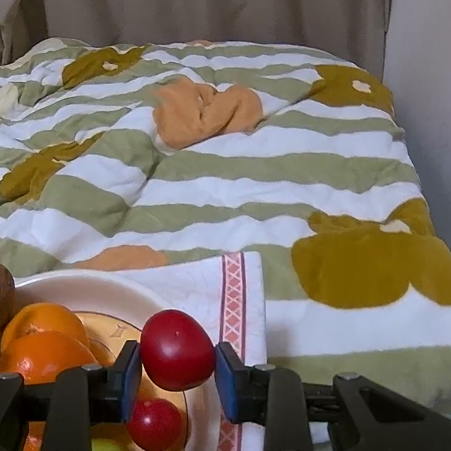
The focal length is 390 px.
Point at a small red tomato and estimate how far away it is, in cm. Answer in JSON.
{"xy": [177, 350], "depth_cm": 13.6}
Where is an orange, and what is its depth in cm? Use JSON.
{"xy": [34, 317], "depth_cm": 22.3}
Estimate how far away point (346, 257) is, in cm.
40.4
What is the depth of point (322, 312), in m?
0.39
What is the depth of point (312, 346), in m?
0.37
